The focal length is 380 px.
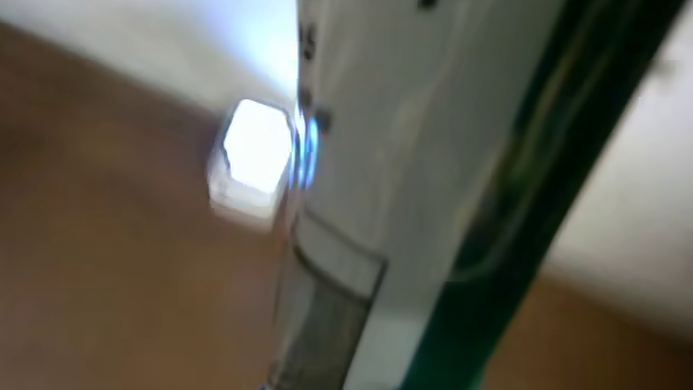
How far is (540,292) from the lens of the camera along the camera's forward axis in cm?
56.6

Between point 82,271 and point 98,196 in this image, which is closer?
point 82,271

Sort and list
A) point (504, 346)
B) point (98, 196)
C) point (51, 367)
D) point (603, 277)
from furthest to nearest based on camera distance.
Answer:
1. point (603, 277)
2. point (504, 346)
3. point (98, 196)
4. point (51, 367)

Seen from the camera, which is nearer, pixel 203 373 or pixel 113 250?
pixel 203 373

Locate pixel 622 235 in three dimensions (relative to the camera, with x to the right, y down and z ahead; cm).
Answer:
(39.5, 5.9, 53.8)

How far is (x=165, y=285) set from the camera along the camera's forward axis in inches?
17.50

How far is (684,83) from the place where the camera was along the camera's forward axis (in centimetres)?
34.5

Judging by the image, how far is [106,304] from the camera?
16.51 inches

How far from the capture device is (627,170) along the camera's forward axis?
1.455ft

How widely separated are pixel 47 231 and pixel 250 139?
26.7cm

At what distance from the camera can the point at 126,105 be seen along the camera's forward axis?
0.555 m

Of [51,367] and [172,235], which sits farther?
[172,235]

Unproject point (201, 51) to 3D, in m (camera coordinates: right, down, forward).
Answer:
(-0.198, -0.195, 0.502)

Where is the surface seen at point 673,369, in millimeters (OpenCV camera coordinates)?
(481, 256, 556)

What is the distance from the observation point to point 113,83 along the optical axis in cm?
56.8

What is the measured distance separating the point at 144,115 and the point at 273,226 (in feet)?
0.862

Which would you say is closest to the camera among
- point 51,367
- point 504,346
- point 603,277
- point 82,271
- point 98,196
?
point 51,367

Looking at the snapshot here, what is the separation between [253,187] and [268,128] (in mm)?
82

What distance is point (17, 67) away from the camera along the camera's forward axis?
542 millimetres

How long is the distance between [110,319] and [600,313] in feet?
2.208

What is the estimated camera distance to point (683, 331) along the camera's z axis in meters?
0.594

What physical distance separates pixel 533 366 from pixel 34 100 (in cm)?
78.9

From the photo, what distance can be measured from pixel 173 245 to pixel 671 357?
73.5 cm
